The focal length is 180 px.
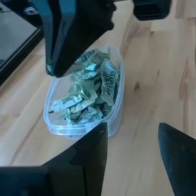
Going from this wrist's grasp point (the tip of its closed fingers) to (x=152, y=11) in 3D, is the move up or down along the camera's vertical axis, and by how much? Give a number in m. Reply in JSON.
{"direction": "up", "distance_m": 0.102}

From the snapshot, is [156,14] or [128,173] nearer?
[156,14]

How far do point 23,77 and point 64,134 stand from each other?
22.5 centimetres

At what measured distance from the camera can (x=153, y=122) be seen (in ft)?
0.702

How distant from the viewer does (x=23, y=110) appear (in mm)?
304

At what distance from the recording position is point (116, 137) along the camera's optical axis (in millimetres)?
216

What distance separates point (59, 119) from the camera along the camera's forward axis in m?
0.222

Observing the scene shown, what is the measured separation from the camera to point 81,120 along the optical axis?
8.79 inches

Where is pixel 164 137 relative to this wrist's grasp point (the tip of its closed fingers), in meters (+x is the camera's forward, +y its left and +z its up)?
(-0.017, -0.013, -0.001)

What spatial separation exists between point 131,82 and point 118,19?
0.718ft

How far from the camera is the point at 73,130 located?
0.616 ft

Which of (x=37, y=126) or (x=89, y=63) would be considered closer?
(x=89, y=63)

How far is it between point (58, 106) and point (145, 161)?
11.8 cm

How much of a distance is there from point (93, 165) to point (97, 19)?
146 mm

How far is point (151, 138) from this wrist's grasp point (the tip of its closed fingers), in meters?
0.105

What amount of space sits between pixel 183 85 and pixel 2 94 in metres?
0.317

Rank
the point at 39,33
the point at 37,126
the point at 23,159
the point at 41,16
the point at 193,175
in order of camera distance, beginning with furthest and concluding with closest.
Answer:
the point at 39,33 > the point at 37,126 > the point at 23,159 > the point at 41,16 > the point at 193,175

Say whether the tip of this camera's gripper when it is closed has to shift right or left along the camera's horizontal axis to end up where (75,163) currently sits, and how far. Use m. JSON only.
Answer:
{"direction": "left", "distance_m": 0.030}

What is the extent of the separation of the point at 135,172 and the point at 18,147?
16.6 centimetres

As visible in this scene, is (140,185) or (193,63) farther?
(193,63)

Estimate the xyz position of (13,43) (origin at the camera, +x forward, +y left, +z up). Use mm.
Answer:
(2673, 1196, 785)

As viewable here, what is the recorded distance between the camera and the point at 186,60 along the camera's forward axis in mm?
264

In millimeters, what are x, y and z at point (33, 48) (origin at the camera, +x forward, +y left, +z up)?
(437, 151, 118)

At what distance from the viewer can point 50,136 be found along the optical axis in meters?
0.250

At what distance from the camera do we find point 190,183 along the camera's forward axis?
0.065 meters

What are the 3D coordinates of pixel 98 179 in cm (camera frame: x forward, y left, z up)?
(8.0, -0.1, -3.7)

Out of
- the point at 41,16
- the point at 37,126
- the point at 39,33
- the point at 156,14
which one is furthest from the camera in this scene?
the point at 39,33
